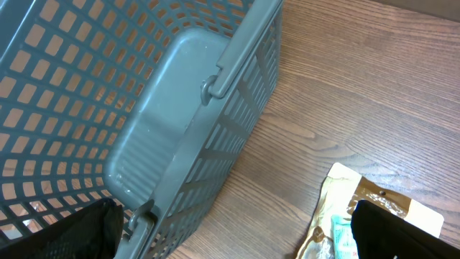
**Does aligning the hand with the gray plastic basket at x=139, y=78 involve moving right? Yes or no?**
no

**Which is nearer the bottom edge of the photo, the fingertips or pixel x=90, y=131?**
The fingertips.

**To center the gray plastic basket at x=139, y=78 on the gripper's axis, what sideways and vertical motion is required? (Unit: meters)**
0.172 meters to the left; 0.032 meters down.

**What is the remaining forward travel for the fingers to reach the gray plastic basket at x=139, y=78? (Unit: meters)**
0.364 meters.

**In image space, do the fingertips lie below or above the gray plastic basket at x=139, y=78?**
Below.

